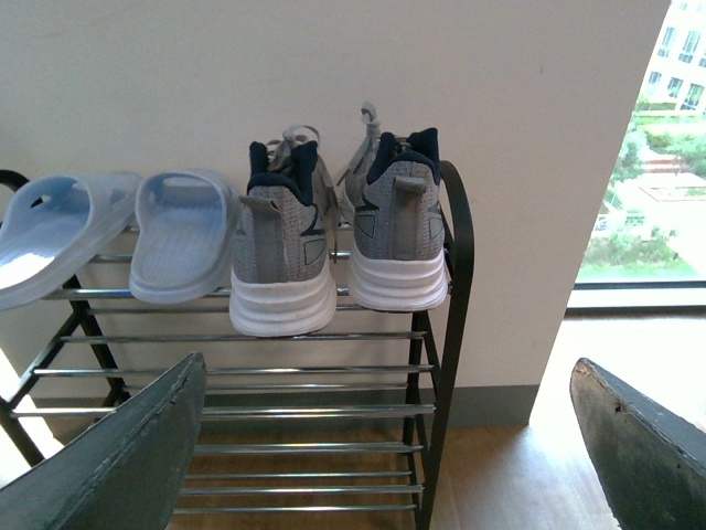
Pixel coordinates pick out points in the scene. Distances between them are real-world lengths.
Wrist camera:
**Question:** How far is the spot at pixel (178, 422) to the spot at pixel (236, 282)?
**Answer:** approx 25 centimeters

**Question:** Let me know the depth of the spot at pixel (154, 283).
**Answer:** Maybe 36 centimeters.

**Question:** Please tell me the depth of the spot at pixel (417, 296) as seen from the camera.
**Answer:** 32 centimeters or so.

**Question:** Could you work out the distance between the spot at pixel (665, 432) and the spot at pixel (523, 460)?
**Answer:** 87 centimeters or so.

